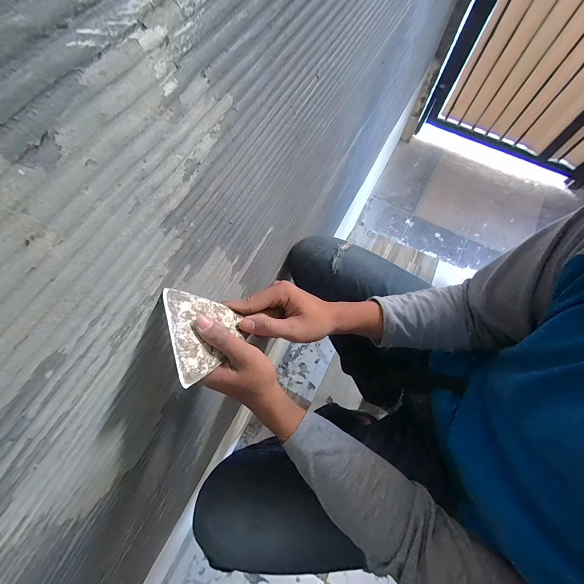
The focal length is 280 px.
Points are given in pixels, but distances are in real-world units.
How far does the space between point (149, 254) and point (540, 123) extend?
2.17m

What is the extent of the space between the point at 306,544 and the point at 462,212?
73.87 inches

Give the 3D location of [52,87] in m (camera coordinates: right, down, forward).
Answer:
(-0.105, -0.089, 0.121)

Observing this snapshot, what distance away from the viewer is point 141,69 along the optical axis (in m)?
0.15

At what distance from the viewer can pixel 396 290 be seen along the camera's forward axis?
1.606 ft

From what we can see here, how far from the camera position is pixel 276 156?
34.3 centimetres

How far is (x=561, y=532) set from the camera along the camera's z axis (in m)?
0.19

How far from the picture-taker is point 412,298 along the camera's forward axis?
0.38 m

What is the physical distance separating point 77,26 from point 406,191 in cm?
187.3

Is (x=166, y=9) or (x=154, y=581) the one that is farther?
(x=154, y=581)

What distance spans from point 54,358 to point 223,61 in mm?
236

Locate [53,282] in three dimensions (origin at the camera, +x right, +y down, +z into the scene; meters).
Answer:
(-0.137, -0.005, 0.159)

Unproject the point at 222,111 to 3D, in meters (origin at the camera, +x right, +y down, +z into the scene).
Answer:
(-0.056, -0.144, 0.221)

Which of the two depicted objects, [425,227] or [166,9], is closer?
[166,9]

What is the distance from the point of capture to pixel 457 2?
1149 millimetres

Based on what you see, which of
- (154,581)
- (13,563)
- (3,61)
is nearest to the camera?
(3,61)

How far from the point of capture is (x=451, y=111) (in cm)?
184.2

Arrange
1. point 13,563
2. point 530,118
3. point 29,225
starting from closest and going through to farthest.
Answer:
point 29,225 < point 13,563 < point 530,118

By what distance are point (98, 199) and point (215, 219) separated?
4.96 inches

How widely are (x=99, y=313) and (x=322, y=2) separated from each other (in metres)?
0.37

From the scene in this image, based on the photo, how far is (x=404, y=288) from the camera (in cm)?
48.8

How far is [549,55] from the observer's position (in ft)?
4.15

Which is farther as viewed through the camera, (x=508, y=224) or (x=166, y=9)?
(x=508, y=224)
